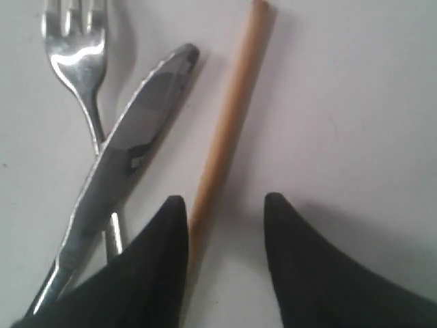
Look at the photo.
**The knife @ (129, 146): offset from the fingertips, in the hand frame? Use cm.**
3.5 centimeters to the left, 2.5 centimeters up, 2.7 centimeters forward

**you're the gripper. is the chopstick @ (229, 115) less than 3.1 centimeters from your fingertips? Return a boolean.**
false

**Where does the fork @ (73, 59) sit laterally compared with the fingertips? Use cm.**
5.7 centimeters to the left

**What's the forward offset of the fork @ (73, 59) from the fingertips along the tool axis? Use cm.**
around 4.1 centimeters

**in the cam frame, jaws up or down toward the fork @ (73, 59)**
up

